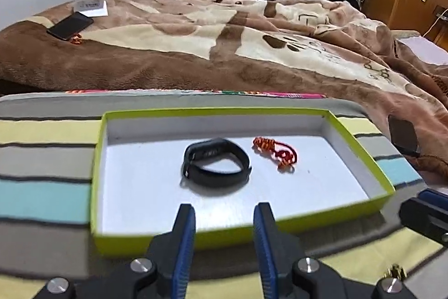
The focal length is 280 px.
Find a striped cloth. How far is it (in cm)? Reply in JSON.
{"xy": [7, 220], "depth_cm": 18.2}
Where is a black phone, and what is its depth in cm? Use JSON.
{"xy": [66, 28], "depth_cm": 67.1}
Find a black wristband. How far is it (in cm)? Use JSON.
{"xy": [205, 150], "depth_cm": 27.7}
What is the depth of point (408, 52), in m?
1.12
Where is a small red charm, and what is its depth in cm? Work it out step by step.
Location: (286, 156)
Endpoints: (260, 136), (293, 165)
Span in pixels = √((293 - 260)² + (165 - 136)²) = 44 px
Physical span ≈ 4.9 cm
Distance from the camera = focal length · physical span / span in pixels = 280 · 4.9 / 44 = 31.2 cm
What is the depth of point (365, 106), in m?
0.62
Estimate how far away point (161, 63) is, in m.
0.58
